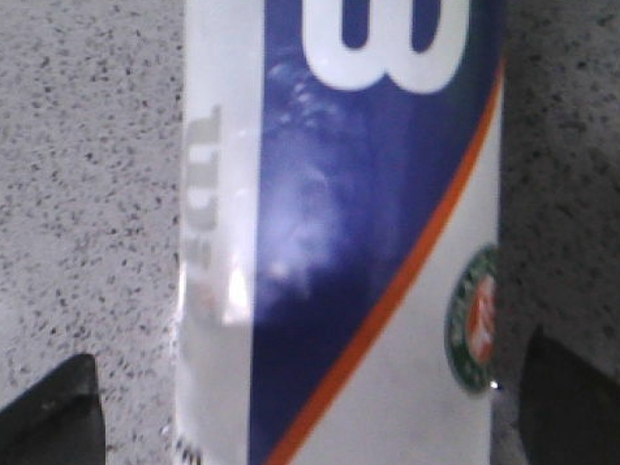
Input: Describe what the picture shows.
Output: A blurry close-up shows a shiny blue and white container with an orange diagonal stripe, partial white lettering and a round green and orange emblem, against a speckled grey surface with dark gripper tips at the lower corners.
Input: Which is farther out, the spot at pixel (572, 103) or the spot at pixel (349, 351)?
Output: The spot at pixel (572, 103)
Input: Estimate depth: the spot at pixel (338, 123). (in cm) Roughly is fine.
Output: ~12 cm
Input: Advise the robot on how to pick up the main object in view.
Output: Close the gripper evenly on its two long sides, gently enough not to dent it or let its glossy surface slip.
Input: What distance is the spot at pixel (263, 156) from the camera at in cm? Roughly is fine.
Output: ~12 cm
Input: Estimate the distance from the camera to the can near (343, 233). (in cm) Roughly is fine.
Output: ~12 cm
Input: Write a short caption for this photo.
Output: A glossy blue and white container with an orange stripe stands out against a speckled grey surface.
